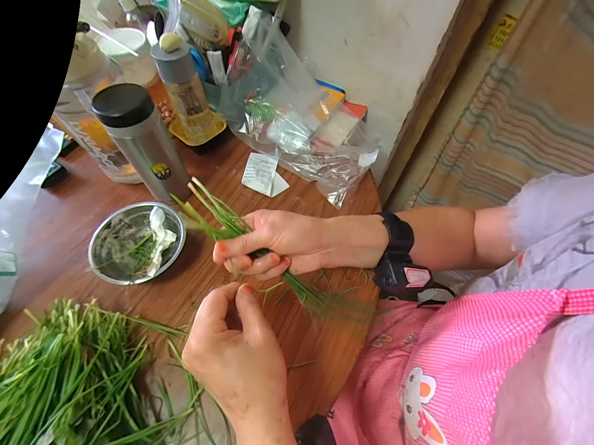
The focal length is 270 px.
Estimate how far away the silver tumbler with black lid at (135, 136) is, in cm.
39.0
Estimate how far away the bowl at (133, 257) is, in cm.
39.0
